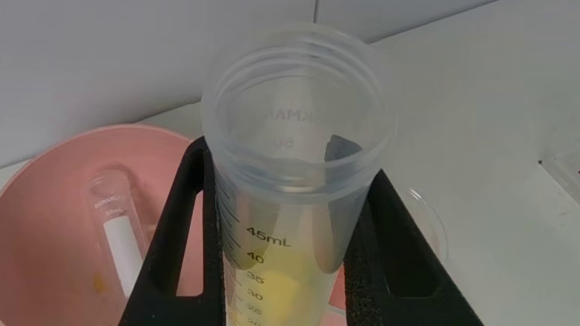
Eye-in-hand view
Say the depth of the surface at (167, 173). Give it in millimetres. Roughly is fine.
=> 323 mm
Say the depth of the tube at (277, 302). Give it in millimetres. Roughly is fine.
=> 120 mm
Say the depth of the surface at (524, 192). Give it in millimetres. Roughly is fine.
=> 381 mm
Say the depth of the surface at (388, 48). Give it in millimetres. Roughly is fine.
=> 466 mm
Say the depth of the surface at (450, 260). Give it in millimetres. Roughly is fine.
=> 346 mm
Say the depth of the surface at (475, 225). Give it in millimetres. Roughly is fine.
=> 363 mm
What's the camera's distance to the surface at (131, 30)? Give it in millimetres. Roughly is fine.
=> 333 mm
